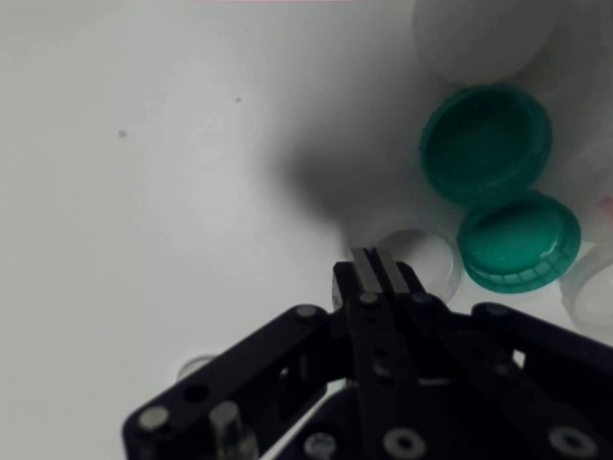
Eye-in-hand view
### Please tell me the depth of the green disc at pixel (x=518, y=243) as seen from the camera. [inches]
Approximately 6.5 inches.

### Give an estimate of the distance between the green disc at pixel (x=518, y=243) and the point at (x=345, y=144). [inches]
Approximately 2.9 inches.

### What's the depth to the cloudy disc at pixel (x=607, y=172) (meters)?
Approximately 0.153 meters.

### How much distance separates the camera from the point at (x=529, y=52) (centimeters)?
Approximately 14.2 centimeters.

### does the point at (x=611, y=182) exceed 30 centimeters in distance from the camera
No.

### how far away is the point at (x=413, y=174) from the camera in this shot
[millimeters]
Approximately 163 millimeters.

